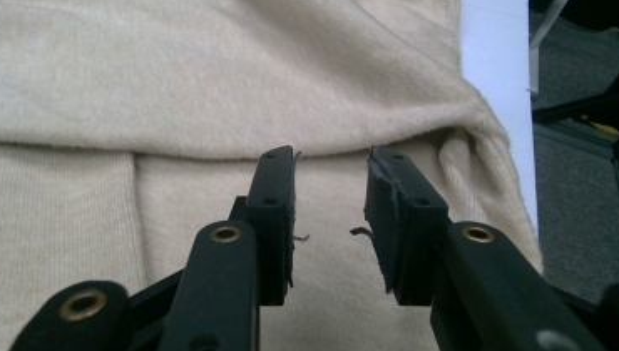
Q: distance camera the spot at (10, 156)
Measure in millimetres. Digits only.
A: 145
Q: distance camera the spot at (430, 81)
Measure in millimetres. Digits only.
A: 169
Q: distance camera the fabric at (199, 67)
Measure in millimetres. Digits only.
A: 205
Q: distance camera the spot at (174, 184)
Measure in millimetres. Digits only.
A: 148
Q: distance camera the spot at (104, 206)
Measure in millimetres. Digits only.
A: 136
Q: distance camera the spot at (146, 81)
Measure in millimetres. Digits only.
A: 191
